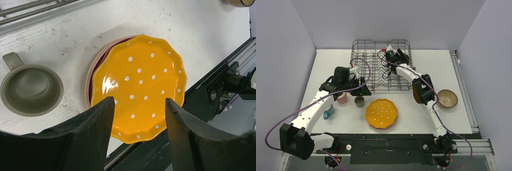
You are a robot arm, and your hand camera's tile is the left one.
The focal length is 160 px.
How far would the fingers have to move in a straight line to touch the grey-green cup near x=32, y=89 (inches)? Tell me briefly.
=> The gap from the gripper tips to the grey-green cup near x=32, y=89 is around 7.3 inches.
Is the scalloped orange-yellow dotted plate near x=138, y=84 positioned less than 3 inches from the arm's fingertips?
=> No
